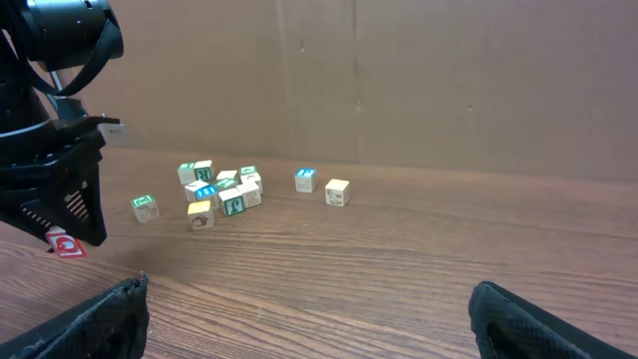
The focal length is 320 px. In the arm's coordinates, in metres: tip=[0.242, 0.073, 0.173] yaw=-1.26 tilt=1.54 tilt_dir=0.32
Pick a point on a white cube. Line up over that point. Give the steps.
White cube: at (200, 208)
Spot straight below the gripper: below the image
Error right in the image ~ -0.181 m
Error up in the image ~ 0.327 m
Image right, in the arm's axes = (cos(yaw), sin(yaw)) = (cos(-1.26), sin(-1.26)) = (0.306, -0.952)
Image up, in the arm's axes = (-sin(yaw), cos(yaw)) = (0.952, 0.306)
Move = error right * image right + error up * image up = -0.181 * (0.306, -0.952) + 0.327 * (0.952, 0.306) = (0.256, 0.272) m
New position = tip + move = (0.242, 0.073) + (0.256, 0.272) = (0.498, 0.345) m
Distance to move = sqrt(0.256**2 + 0.272**2) = 0.374 m
Lined up before the move (within 0.02 m)? 0.374 >= 0.02, so no
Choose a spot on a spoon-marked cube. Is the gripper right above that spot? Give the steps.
Spoon-marked cube: at (231, 197)
Spot straight below the gripper: below the image
Error right in the image ~ -0.144 m
Error up in the image ~ 0.359 m
Image right, in the arm's axes = (cos(yaw), sin(yaw)) = (cos(-1.26), sin(-1.26)) = (0.306, -0.952)
Image up, in the arm's axes = (-sin(yaw), cos(yaw)) = (0.952, 0.306)
Move = error right * image right + error up * image up = -0.144 * (0.306, -0.952) + 0.359 * (0.952, 0.306) = (0.298, 0.247) m
New position = tip + move = (0.242, 0.073) + (0.298, 0.247) = (0.540, 0.320) m
Distance to move = sqrt(0.298**2 + 0.247**2) = 0.387 m
Lined up (within 0.02 m)? 0.387 >= 0.02, so no
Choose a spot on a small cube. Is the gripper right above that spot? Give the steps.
Small cube: at (337, 187)
Spot straight below the gripper: below the image
Error right in the image ~ 0.018 m
Error up in the image ~ 0.366 m
Image right, in the arm's axes = (cos(yaw), sin(yaw)) = (cos(-1.26), sin(-1.26)) = (0.306, -0.952)
Image up, in the arm's axes = (-sin(yaw), cos(yaw)) = (0.952, 0.306)
Move = error right * image right + error up * image up = 0.018 * (0.306, -0.952) + 0.366 * (0.952, 0.306) = (0.354, 0.095) m
New position = tip + move = (0.242, 0.073) + (0.354, 0.095) = (0.596, 0.168) m
Distance to move = sqrt(0.354**2 + 0.095**2) = 0.367 m
Lined up (within 0.02 m)? 0.367 >= 0.02, so no
